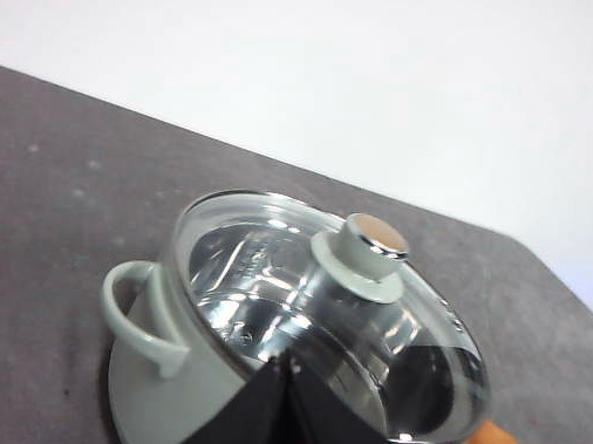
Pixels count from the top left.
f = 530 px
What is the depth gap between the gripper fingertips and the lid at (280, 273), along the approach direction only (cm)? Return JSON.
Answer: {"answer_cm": 29.5}
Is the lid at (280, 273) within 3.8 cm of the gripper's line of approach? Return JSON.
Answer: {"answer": false}
